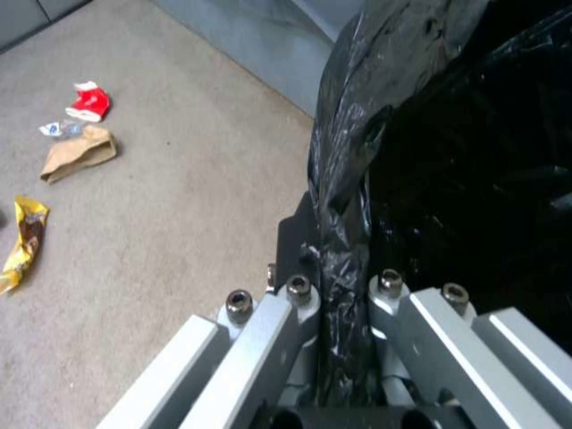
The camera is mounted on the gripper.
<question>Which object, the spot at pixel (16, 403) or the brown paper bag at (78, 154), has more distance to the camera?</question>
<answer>the brown paper bag at (78, 154)</answer>
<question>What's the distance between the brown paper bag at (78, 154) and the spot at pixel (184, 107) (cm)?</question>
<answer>27.4 cm</answer>
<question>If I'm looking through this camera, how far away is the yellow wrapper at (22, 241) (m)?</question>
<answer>0.634 m</answer>
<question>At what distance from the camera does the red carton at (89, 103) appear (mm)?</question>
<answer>860 mm</answer>
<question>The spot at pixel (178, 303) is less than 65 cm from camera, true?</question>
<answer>yes</answer>
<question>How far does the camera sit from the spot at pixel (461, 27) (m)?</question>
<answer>0.106 m</answer>
